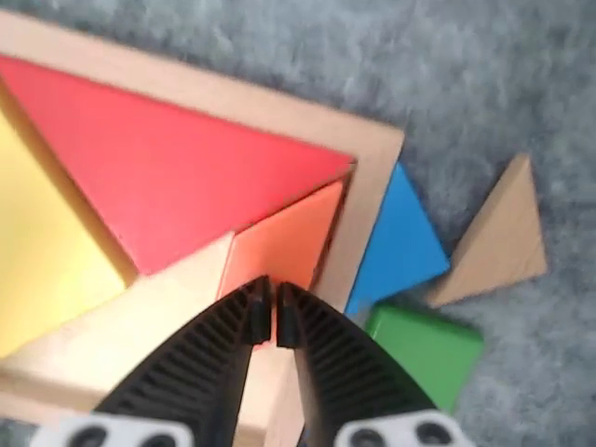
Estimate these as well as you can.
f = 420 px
The real-world distance between the surface at 49,142 and the surface at 557,129 is approximately 13.7cm.
The surface at 250,304 lies at a distance from the surface at 554,182 of about 9.1cm.
From where the picture was taken, the surface at 209,209 is about 11.7cm away.
The surface at 557,129 lies at roughly 11.5cm from the camera.
The depth of the surface at 290,287 is 12.0cm.
The depth of the surface at 49,142 is 11.5cm.
